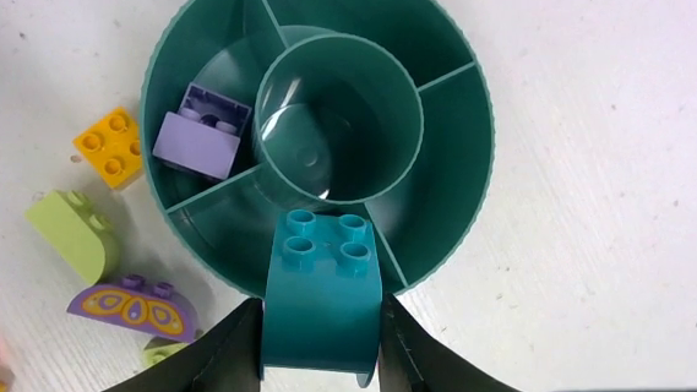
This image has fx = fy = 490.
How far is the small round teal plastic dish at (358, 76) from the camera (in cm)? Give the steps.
Actual span ~ 14.9 cm
Edge pixels: (141, 126), (491, 119)
Apparent span = sqrt((491 - 141)**2 + (126 - 119)**2) = 350 px
Distance = focal length * actual span / apparent span = 490 * 14.9 / 350 = 20.9 cm
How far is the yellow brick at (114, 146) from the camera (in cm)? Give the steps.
Actual span ~ 3.3 cm
Edge pixels: (97, 123), (136, 175)
Apparent span = sqrt((136 - 97)**2 + (175 - 123)**2) = 65 px
Distance = focal length * actual span / apparent span = 490 * 3.3 / 65 = 24.9 cm
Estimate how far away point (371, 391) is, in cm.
30.5
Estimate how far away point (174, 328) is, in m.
0.250
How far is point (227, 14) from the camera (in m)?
0.207
